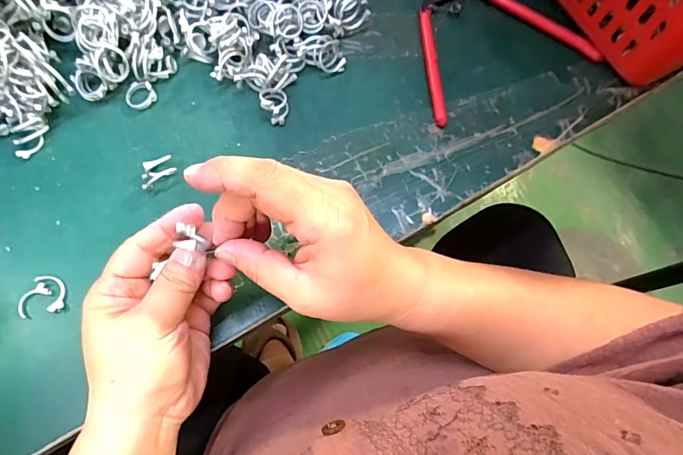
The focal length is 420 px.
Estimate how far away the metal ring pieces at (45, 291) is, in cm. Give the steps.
Opposite edges: (17, 302), (66, 302)
Real span ≈ 3.3 cm
Apparent span = 66 - 17 = 49 px
Depth = focal length · real span / apparent span = 420 · 3.3 / 49 = 28.3 cm
